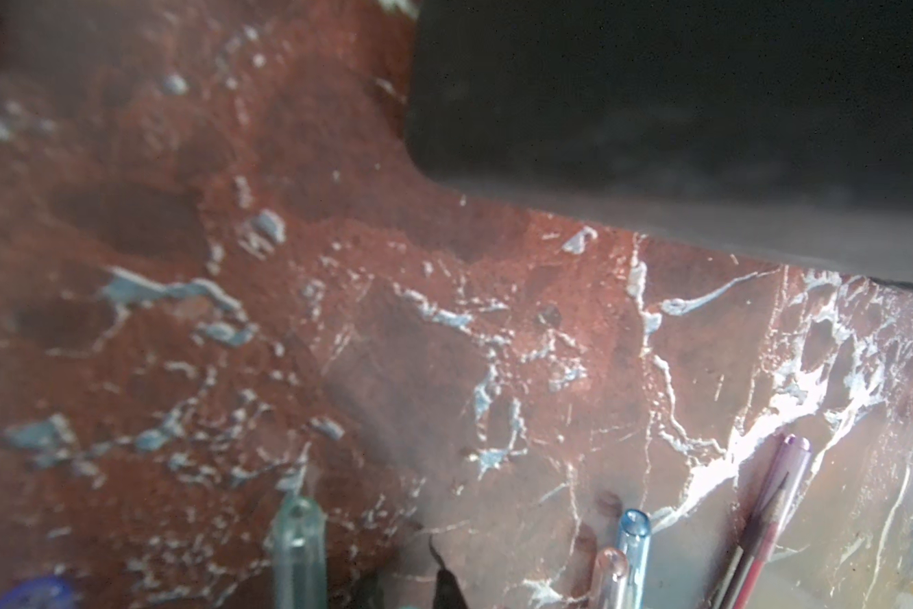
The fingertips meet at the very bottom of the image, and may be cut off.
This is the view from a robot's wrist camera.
1. What's the distance between the gripper's fingertips and the marble @ (126, 298)?
Around 2.9 inches to the marble @ (126, 298).
